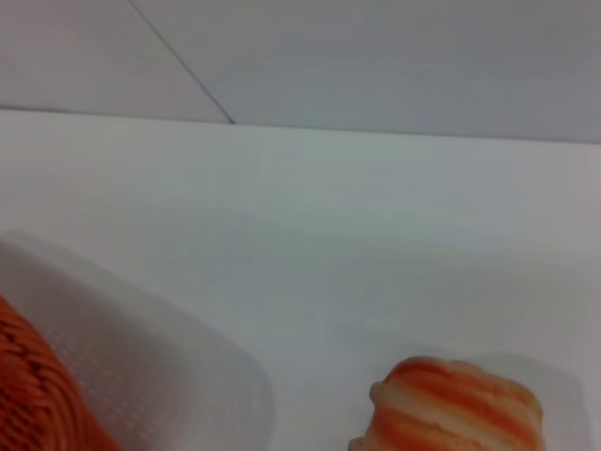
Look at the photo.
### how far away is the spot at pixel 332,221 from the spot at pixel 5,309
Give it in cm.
About 15.7 cm

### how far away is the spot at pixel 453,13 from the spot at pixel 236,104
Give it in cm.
About 16.4 cm

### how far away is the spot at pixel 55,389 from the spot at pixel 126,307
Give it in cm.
About 13.8 cm

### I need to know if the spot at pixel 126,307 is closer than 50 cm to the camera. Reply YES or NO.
YES

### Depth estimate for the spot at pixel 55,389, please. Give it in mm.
About 212 mm

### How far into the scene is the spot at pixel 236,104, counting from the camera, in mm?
About 368 mm

